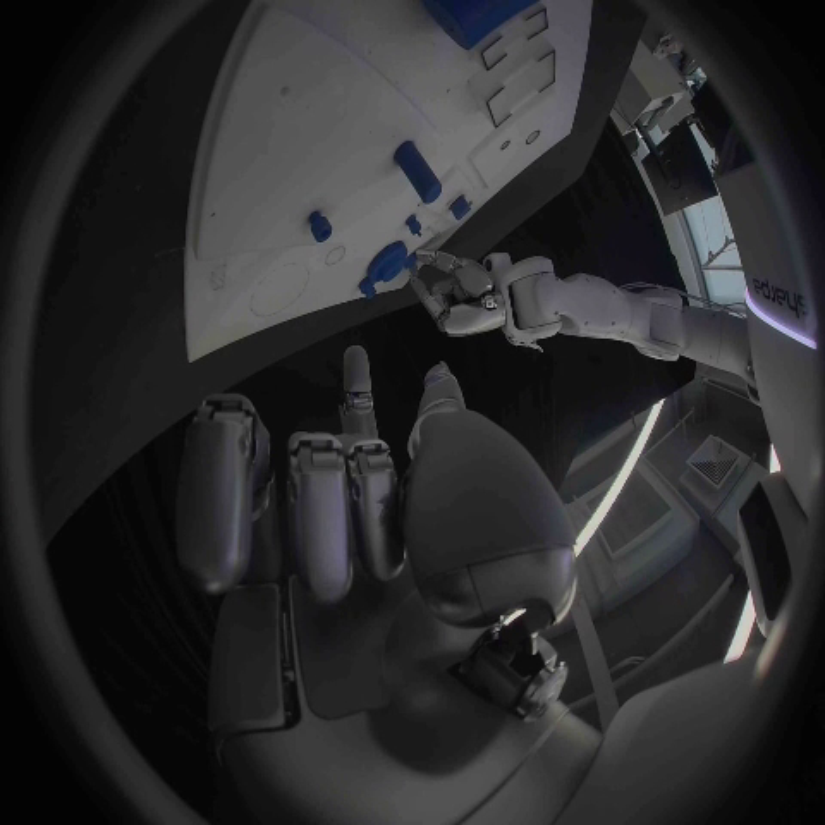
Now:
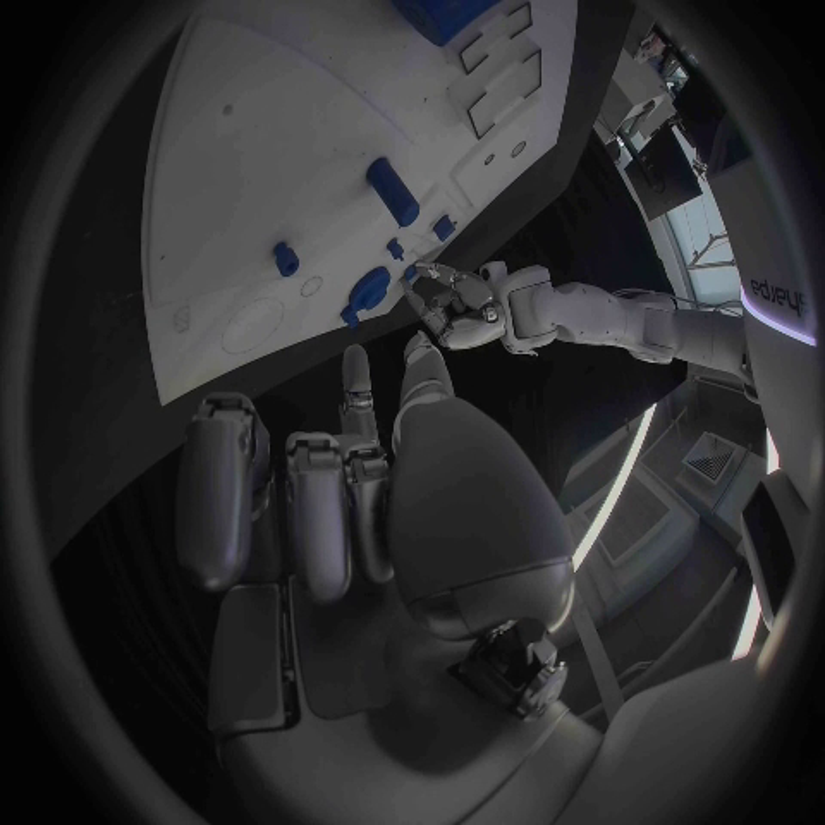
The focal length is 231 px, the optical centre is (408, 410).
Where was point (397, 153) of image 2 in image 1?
[422, 137]
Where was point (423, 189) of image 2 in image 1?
[443, 170]
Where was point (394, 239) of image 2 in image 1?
[413, 216]
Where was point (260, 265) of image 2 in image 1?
[296, 230]
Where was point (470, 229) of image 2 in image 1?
[483, 210]
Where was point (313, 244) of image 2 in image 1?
[343, 215]
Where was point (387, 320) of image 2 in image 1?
[400, 295]
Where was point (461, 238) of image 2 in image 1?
[475, 218]
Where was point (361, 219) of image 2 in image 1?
[386, 194]
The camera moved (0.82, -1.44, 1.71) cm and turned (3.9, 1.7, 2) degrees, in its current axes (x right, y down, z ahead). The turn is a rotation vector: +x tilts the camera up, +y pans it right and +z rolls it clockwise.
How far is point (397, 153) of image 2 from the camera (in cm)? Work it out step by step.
Match in image 1: (422, 137)
Lens distortion: too large to triangulate
Depth ≈ 11.7 cm
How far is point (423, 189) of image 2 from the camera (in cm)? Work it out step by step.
Match in image 1: (443, 170)
Lens distortion: too large to triangulate
Depth ≈ 17.9 cm
